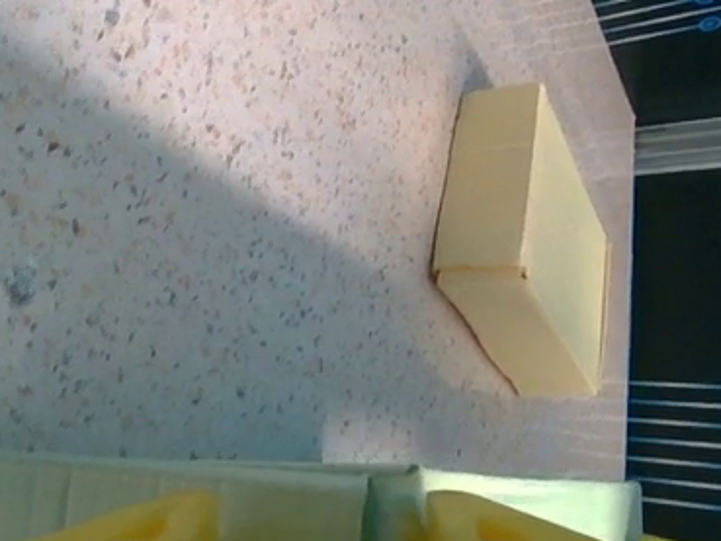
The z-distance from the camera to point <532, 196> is 13.5 in.
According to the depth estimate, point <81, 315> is 6.8 in from the camera.
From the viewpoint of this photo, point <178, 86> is 8.1 in away.
